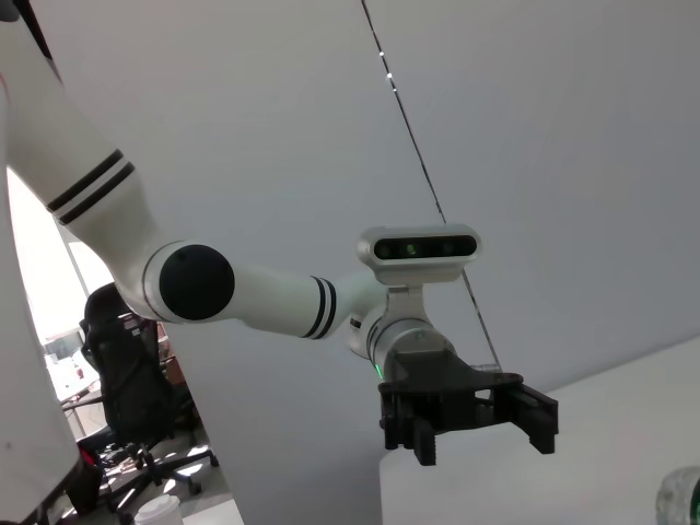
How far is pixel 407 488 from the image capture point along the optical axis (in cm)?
74.3

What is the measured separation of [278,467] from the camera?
0.909 meters

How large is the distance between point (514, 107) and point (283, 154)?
300 millimetres

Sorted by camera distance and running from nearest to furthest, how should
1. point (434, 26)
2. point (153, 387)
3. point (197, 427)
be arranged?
1. point (434, 26)
2. point (153, 387)
3. point (197, 427)

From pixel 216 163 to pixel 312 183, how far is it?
12.6cm

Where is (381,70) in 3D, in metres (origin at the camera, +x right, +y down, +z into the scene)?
(0.030, -0.244, 0.838)

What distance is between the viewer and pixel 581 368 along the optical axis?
2.909 ft

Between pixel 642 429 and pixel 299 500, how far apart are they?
1.524ft

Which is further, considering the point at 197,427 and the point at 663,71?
the point at 197,427

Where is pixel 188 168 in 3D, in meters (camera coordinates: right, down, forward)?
(-0.218, -0.123, 0.859)

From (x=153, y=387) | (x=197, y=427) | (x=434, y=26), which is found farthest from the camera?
(x=197, y=427)

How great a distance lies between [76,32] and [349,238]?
428mm

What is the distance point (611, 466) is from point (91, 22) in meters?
0.780

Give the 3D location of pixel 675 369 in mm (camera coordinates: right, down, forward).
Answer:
(378, 125, 796)

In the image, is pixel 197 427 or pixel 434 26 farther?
pixel 197 427

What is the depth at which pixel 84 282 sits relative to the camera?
341.8 cm

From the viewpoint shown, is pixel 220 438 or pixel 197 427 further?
pixel 197 427

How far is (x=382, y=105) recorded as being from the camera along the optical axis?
2.770 feet

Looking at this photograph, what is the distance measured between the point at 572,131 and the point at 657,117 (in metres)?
0.106

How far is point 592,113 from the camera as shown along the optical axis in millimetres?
842

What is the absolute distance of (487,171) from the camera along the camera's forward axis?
0.856 m

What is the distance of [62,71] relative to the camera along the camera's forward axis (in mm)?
843

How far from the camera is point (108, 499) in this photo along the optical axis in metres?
2.737
